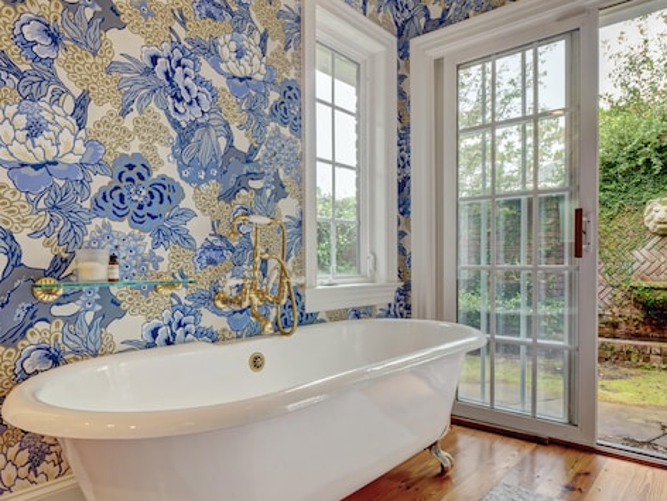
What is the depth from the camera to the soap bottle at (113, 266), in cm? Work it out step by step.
Edges: (112, 253), (113, 282)
Physical size across the view ≈ 9.1 cm
Size in the image = sqrt((113 - 112)^2 + (282 - 253)^2) = 29 px
Focal length ≈ 450 px
Distance from the camera = focal length * physical size / size in the image = 450 * 9.1 / 29 = 141.2 cm
